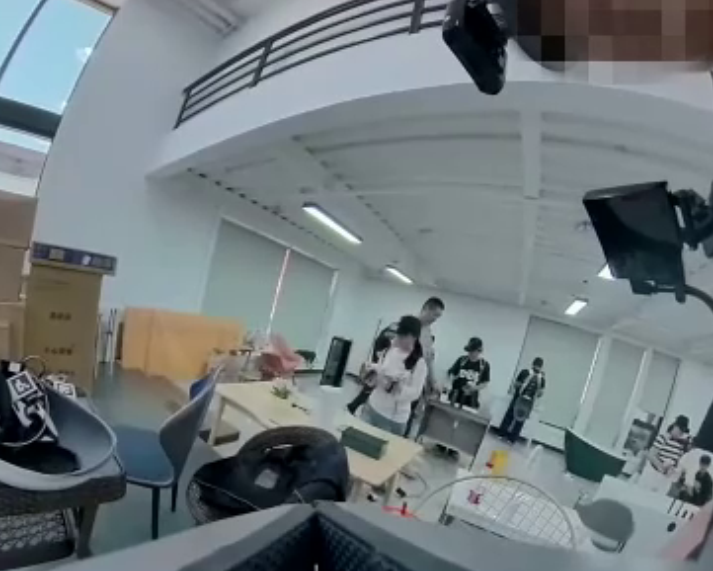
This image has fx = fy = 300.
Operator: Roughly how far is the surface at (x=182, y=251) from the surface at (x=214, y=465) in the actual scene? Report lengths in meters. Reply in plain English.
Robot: The Euclidean distance from the surface at (x=182, y=251) to the surface at (x=214, y=465) measures 3.40m.
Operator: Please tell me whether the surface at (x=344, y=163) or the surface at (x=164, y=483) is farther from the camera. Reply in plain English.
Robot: Looking at the surface at (x=344, y=163) and the surface at (x=164, y=483), the one further back is the surface at (x=344, y=163).
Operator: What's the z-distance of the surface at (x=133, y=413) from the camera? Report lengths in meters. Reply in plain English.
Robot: From the viewpoint of this photo, the surface at (x=133, y=413) is 1.87m away.
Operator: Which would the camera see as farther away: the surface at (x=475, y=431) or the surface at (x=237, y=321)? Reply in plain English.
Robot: Measured from the camera, the farther of the surface at (x=475, y=431) and the surface at (x=237, y=321) is the surface at (x=237, y=321).
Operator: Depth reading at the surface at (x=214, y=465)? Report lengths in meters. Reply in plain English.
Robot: The estimated depth of the surface at (x=214, y=465) from the camera is 0.91m.
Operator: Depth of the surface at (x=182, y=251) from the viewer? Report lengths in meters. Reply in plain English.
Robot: From the viewpoint of this photo, the surface at (x=182, y=251) is 3.57m away.
